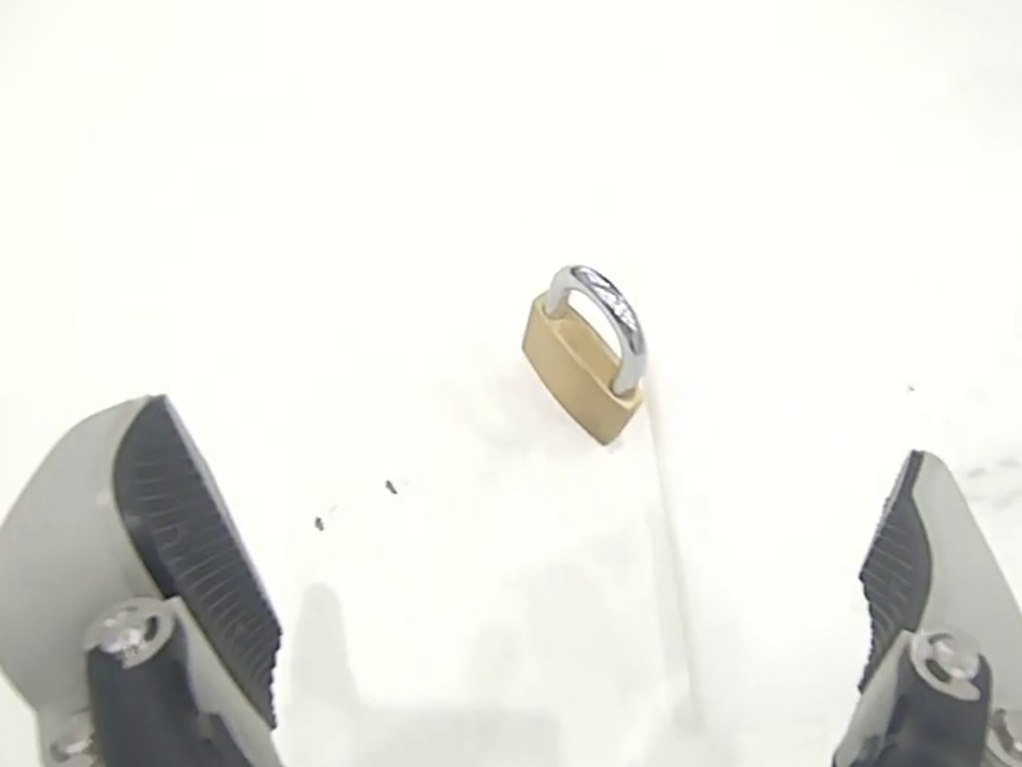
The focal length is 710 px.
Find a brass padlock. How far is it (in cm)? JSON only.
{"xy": [596, 383], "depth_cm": 20.7}
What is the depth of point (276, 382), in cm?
22.0
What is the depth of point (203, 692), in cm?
8.1
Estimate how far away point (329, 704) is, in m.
0.192
